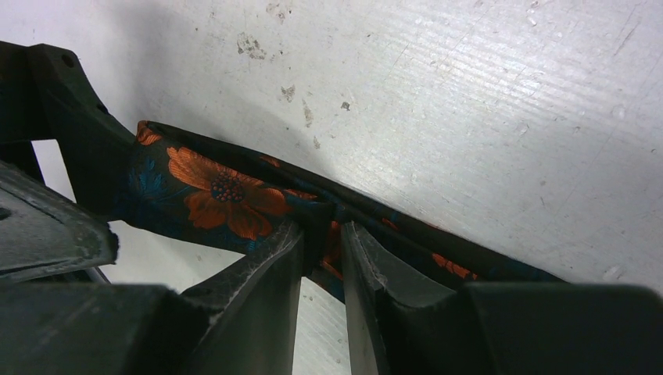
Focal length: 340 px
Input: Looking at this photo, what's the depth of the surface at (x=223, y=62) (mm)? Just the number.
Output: 187
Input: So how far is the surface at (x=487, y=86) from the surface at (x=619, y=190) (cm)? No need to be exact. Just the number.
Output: 5
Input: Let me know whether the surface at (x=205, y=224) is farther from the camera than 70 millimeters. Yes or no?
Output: Yes
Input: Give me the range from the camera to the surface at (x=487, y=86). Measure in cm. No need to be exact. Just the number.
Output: 12
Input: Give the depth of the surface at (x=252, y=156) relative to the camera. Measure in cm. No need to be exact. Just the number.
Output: 18
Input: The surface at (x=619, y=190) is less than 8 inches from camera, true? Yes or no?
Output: Yes
